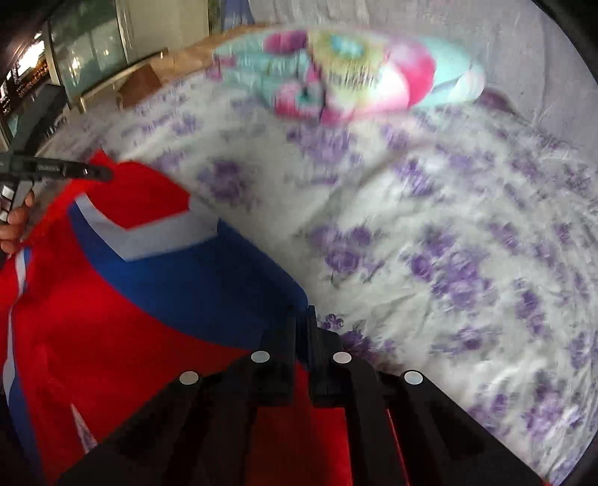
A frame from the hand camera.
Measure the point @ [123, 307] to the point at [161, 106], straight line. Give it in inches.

15.1 inches

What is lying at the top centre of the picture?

It is a folded teal and pink cloth that looks like a blanket or towel.

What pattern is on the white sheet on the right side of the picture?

The white sheet has a pattern of purple flowers.

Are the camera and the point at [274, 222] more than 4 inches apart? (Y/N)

Y

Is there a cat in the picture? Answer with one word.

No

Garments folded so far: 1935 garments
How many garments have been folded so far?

1935 garments

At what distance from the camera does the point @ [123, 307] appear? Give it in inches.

4.9 inches

